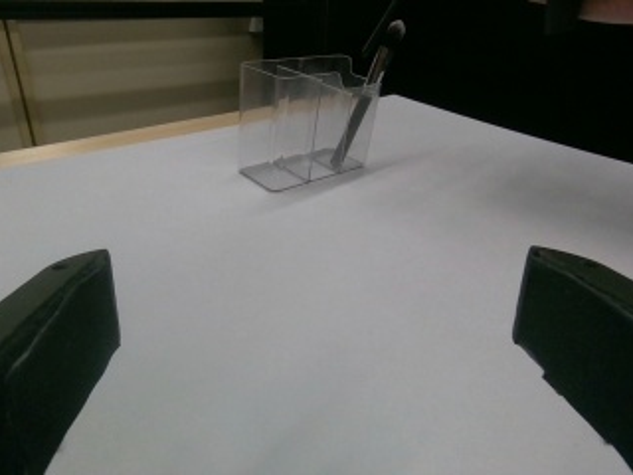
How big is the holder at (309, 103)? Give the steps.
Real size ≈ 12.1 cm
Edges: (309, 58), (309, 181)
Apparent size = 181 − 58 = 123 px
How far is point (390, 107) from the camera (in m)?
0.643
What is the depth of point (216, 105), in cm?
183.1
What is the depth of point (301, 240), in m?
0.321
